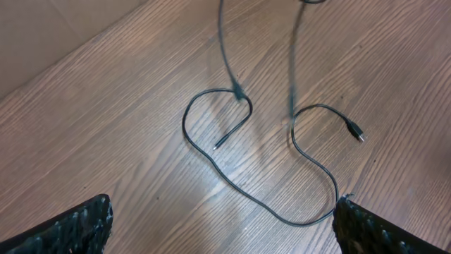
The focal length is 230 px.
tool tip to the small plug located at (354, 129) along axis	32.6 cm
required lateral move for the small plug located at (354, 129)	right
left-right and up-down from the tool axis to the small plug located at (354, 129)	right by 24.9 cm, then down by 12.6 cm
